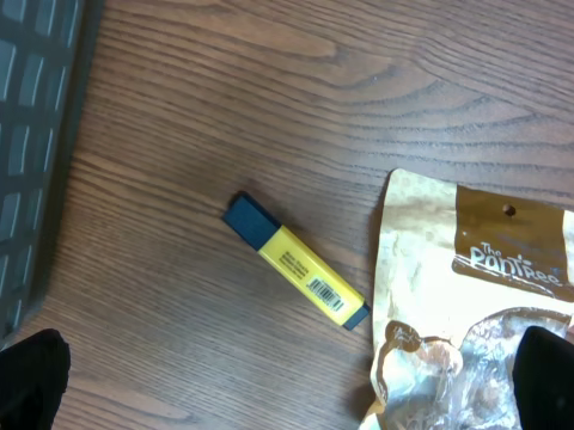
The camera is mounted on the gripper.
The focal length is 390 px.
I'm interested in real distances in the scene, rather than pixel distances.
how far is it the point at (410, 251) to the point at (129, 55)
Answer:
223 mm.
Could you check which is nearer to the camera, the point at (226, 346) or the point at (410, 251)?
Answer:
The point at (410, 251).
Say the depth of the point at (291, 345).
Answer:
279 mm.
